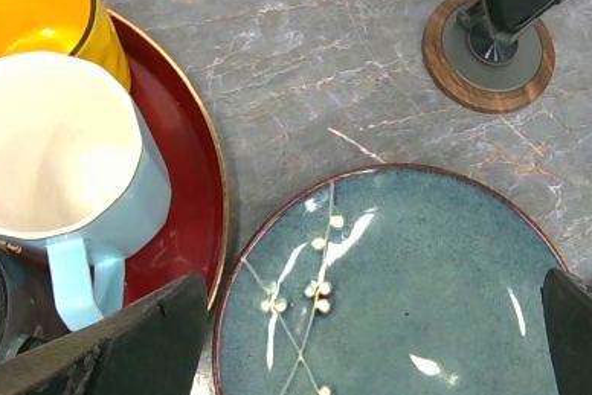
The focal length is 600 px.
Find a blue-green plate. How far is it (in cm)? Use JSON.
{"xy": [388, 394], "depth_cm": 34.1}
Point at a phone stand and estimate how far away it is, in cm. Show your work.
Position in the image: (489, 73)
Edge pixels: (425, 26), (547, 84)
Size in the image = √((547 - 425)² + (84 - 26)²) = 135 px
True size ≈ 9.2 cm
Distance = focal length × true size / size in the image = 600 × 9.2 / 135 = 40.9 cm
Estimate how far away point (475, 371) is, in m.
0.350
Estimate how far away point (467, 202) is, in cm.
36.2
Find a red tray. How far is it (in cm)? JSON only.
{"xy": [191, 241], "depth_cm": 34.8}
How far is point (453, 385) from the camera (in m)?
0.347
